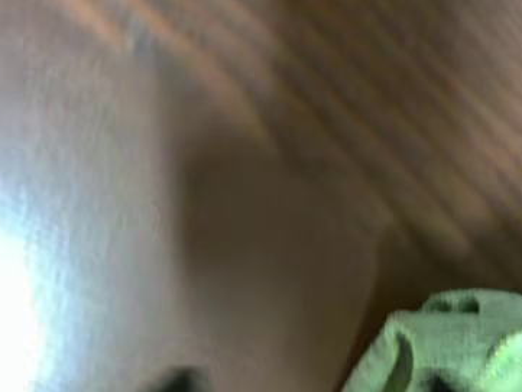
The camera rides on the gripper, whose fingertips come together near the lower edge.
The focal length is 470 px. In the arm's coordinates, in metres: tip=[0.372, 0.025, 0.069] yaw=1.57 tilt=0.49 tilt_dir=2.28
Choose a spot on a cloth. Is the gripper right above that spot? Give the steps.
Cloth: at (505, 344)
Where the gripper would land: (219, 290)
Gap right in the image ≈ 0.083 m
Gap up in the image ≈ -0.014 m
Image right, in the arm's axes = (cos(yaw), sin(yaw)) = (cos(1.57), sin(1.57)) = (0.001, 1.000)
Image up, in the arm's axes = (-sin(yaw), cos(yaw)) = (-1.000, 0.001)
Move = gap right × image right + gap up × image up = 0.083 × (0.001, 1.000) + (-0.014) × (-1.000, 0.001) = (0.014, 0.083) m
Goal = tip + move = (0.372, 0.025) + (0.014, 0.083) = (0.386, 0.108) m
Distance to move = √(0.014² + 0.083²) = 0.084 m
Lined up (within 0.02 m)? 0.084 ≥ 0.02, so no
